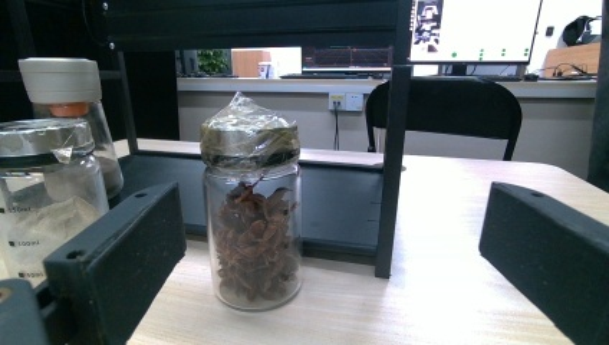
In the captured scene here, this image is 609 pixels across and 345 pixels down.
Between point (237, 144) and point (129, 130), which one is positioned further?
point (129, 130)

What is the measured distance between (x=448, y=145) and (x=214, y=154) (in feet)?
5.635

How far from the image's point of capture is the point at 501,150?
1.622 meters

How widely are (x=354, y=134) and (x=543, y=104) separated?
3.090 feet

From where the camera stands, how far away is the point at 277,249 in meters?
0.210

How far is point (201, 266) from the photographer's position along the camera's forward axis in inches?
10.54

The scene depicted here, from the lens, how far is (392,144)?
8.40 inches

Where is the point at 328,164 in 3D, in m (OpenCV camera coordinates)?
(0.038, -0.013, 0.491)

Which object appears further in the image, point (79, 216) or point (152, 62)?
point (152, 62)

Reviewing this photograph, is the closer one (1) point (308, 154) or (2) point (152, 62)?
(1) point (308, 154)

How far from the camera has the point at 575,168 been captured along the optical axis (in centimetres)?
156.4

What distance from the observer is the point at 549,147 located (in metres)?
1.571

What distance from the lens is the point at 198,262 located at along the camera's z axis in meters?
0.274

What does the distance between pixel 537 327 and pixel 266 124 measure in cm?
21.7

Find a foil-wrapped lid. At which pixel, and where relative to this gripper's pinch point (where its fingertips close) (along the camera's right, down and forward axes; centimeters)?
[43,143], offset (-18.0, -2.7, 9.2)

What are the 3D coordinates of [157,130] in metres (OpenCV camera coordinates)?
(-0.768, -0.226, 1.634)

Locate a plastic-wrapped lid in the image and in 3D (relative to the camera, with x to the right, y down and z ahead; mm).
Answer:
(249,140), at (-32, -19, 184)

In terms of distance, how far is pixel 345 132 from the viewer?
181.7cm

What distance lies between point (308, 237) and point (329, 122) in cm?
157.7
